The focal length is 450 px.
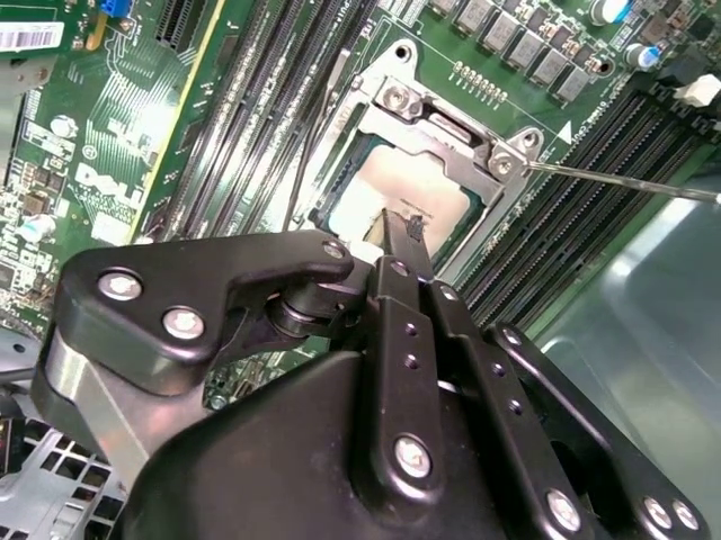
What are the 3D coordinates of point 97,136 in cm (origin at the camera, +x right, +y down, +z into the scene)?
(-9.6, -4.8, 16.2)

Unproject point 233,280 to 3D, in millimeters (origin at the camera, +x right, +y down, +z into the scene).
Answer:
(-24, 3, 85)

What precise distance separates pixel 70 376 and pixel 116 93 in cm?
12.1

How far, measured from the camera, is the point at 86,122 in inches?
6.29

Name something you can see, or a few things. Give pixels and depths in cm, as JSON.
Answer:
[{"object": "thin locking lever", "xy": [619, 181], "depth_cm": 12.0}, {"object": "cpu cover", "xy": [451, 124], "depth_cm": 15.6}]

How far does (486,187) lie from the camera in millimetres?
164

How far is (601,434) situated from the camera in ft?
0.309

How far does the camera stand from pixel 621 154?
6.37 inches

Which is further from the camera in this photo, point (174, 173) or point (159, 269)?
point (174, 173)

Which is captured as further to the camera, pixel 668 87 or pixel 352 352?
pixel 668 87

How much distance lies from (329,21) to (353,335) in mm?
103

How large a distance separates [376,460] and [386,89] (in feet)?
0.411

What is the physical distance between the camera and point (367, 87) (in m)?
0.152

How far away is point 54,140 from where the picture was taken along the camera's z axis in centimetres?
16.3

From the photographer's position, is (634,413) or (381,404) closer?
(381,404)

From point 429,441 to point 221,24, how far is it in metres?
0.117

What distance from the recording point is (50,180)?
0.558 feet

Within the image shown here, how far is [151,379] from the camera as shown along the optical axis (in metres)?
0.066
